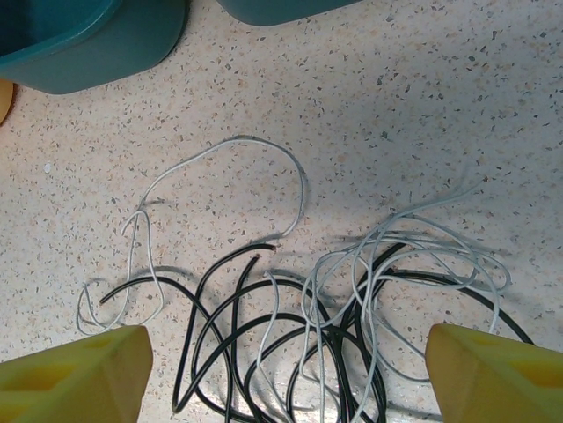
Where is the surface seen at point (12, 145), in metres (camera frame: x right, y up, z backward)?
(-0.223, 0.057, -0.281)

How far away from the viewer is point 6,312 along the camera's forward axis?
0.27 m

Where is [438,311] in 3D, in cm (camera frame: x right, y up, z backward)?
(8.1, -5.0, -17.7)

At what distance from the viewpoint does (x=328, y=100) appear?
203mm

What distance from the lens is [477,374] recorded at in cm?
7.1

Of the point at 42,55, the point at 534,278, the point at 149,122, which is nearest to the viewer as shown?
the point at 534,278

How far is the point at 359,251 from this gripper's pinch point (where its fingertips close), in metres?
0.10

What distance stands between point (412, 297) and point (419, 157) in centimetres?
7.5

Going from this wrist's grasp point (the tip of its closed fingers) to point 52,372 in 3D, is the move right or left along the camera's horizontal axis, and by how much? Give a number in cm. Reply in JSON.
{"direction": "left", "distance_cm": 5.0}

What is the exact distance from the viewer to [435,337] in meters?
0.09

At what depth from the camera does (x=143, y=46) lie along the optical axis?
0.21 meters

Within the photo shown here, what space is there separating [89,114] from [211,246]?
0.14 m

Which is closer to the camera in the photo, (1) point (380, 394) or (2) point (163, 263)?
(1) point (380, 394)

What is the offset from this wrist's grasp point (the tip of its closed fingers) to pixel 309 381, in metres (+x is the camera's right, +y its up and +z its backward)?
(0.013, -0.057, -0.097)

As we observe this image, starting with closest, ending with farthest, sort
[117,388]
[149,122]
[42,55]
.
[117,388] → [42,55] → [149,122]

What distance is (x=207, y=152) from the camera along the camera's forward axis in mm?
223

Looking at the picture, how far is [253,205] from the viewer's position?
213 mm

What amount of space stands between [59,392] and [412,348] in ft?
0.54

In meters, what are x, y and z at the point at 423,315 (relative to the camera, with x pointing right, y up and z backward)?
(0.074, -0.052, -0.179)

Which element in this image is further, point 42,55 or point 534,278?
point 42,55

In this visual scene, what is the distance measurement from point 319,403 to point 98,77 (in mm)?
252

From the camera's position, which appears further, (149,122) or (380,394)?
(149,122)

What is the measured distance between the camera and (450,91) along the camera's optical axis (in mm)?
183

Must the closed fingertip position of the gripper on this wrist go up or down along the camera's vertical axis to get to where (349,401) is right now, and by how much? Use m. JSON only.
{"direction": "down", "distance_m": 0.059}

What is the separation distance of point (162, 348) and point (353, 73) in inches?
8.25

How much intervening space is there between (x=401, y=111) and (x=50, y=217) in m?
0.26

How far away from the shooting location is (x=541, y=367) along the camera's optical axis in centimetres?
7.0
